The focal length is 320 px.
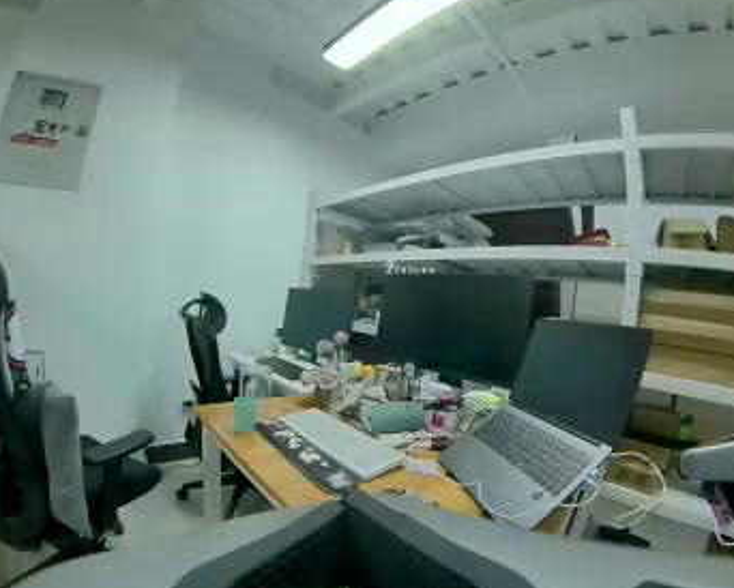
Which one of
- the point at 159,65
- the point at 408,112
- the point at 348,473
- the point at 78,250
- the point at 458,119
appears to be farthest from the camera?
the point at 408,112

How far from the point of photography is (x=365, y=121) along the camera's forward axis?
2.884 m

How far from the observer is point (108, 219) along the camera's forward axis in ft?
4.416

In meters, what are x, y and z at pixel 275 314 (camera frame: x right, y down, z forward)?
(-0.652, 0.139, 2.253)

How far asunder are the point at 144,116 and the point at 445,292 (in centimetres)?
176.3

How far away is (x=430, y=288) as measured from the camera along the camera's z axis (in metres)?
1.208

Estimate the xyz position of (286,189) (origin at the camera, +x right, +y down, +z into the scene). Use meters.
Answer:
(-0.572, -0.766, 2.283)

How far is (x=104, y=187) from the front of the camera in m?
1.317

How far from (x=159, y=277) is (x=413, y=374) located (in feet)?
4.874

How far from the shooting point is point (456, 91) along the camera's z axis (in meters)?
2.302

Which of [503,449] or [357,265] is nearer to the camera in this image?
[503,449]

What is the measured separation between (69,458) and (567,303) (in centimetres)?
376.2

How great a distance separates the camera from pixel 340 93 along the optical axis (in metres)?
2.455

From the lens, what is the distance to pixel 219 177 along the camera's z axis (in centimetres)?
189.6

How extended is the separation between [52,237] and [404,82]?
2274 mm

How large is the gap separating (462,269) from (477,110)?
4.184ft

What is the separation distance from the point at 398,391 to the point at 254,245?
4.809ft

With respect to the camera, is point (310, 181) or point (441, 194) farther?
point (310, 181)

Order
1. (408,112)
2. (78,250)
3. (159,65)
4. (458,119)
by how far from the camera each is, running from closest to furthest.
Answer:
(78,250)
(159,65)
(458,119)
(408,112)

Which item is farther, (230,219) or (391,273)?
(230,219)

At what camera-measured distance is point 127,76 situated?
1.327m

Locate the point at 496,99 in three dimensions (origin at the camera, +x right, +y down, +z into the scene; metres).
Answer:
(0.908, -1.369, 2.074)

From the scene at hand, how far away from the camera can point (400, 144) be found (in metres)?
2.653
